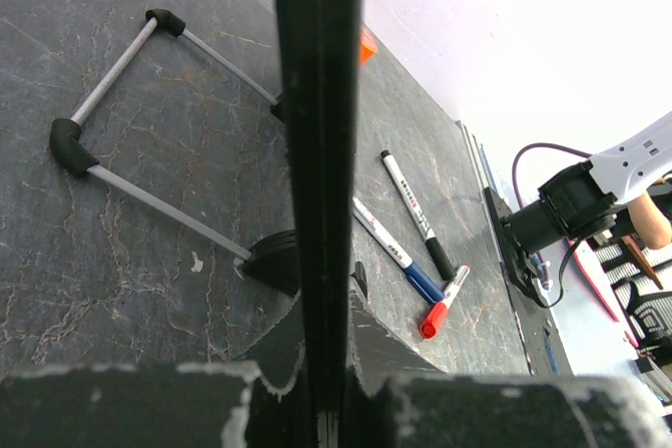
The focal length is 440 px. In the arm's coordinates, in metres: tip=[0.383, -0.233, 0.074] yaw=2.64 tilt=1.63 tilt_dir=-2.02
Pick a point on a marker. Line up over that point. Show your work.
Marker: at (412, 203)
Spot straight below the gripper: (226, 357)
Offset right in the image ≈ 0.161 m
Offset up in the image ≈ 0.215 m
Image right, in the arm's axes = (cos(yaw), sin(yaw)) = (cos(2.64), sin(2.64)) = (-0.877, 0.481)
Image up, in the arm's axes = (-sin(yaw), cos(yaw)) = (-0.481, -0.877)
Move = offset right × image right + offset up × image up = 0.161 × (-0.877, 0.481) + 0.215 × (-0.481, -0.877) = (-0.245, -0.111) m
Target = tip + move = (0.383, -0.233) + (-0.245, -0.111) = (0.138, -0.344) m
Length of the move = √((-0.245)² + (-0.111)²) = 0.269 m
Lined up before the move (within 0.02 m)? 0.269 ≥ 0.02, so no
